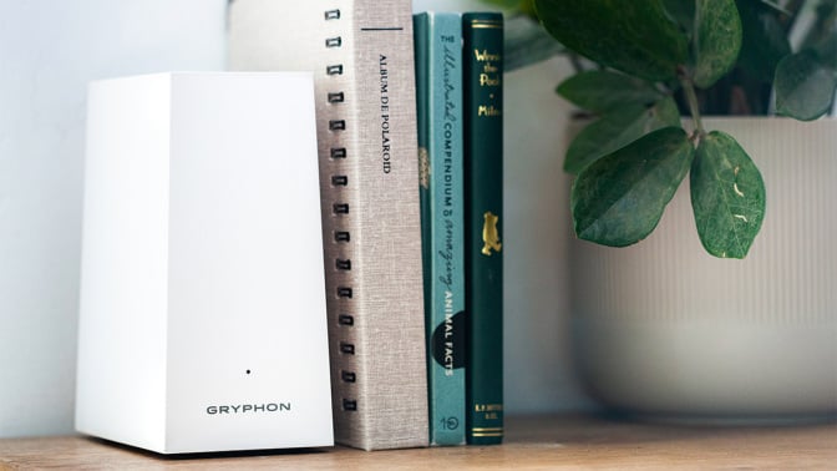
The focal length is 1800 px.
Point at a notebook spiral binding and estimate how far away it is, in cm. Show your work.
Position in the image: (339, 211)
Edges: (331, 13), (350, 409)
Size in the image = √((350 − 331)² + (409 − 13)²) = 396 px
Physical size ≈ 18.6 cm
Depth = focal length × physical size ÷ size in the image = 1800 × 18.6 ÷ 396 = 84.5 cm
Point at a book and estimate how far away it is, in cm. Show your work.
Position in the image: (444, 218)
Edges: (436, 13), (447, 442)
Size in the image = √((447 − 436)² + (442 − 13)²) = 429 px
Physical size ≈ 20.2 cm
Depth = focal length × physical size ÷ size in the image = 1800 × 20.2 ÷ 429 = 84.8 cm
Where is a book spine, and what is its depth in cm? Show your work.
Position in the image: (485, 222)
Edges: (481, 13), (485, 442)
Size in the image = √((485 − 481)² + (442 − 13)²) = 429 px
Physical size ≈ 20.4 cm
Depth = focal length × physical size ÷ size in the image = 1800 × 20.4 ÷ 429 = 85.6 cm
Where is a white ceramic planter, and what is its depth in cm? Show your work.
Position in the image: (723, 305)
Edges: (618, 408), (835, 121)
Size in the image = √((835 − 618)² + (408 − 121)²) = 360 px
Physical size ≈ 18.7 cm
Depth = focal length × physical size ÷ size in the image = 1800 × 18.7 ÷ 360 = 93.5 cm
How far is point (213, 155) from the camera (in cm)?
81.7
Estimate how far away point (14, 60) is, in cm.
89.9
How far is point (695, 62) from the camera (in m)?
0.881
